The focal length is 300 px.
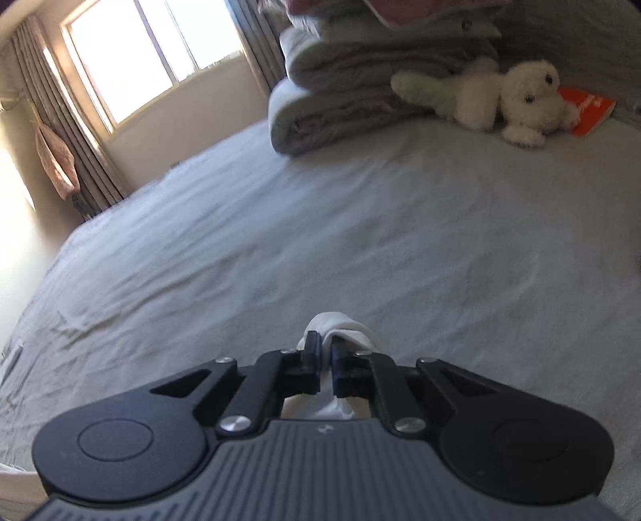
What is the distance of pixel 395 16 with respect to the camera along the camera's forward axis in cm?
33.6

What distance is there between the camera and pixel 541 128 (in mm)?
326

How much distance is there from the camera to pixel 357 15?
0.399 meters

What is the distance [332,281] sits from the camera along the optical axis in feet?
0.961

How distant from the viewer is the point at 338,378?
0.311 feet

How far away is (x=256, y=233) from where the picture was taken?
0.424 meters

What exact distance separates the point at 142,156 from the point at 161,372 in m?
2.482

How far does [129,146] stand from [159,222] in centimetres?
200.0

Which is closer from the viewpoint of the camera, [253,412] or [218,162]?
[253,412]

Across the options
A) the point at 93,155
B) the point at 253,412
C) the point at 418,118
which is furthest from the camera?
the point at 93,155

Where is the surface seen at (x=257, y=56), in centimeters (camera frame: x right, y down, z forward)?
(-47.5, -152.6, 174.0)

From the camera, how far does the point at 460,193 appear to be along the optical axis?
0.317m

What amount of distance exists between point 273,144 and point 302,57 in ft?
0.667

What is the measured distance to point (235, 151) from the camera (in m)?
0.950

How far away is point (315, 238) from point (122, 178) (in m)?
2.565

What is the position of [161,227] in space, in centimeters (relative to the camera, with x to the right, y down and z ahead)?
(-38.9, -9.3, 64.2)

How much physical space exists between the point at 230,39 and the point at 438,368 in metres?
2.674

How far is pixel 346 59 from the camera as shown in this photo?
492mm

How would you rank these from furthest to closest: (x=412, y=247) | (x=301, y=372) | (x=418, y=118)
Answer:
(x=418, y=118)
(x=412, y=247)
(x=301, y=372)

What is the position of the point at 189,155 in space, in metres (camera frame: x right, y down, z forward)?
(-1.115, -0.923, 2.196)

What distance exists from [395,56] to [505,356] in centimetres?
58.5

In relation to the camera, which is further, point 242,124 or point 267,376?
point 242,124

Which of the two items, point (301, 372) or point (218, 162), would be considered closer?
point (301, 372)
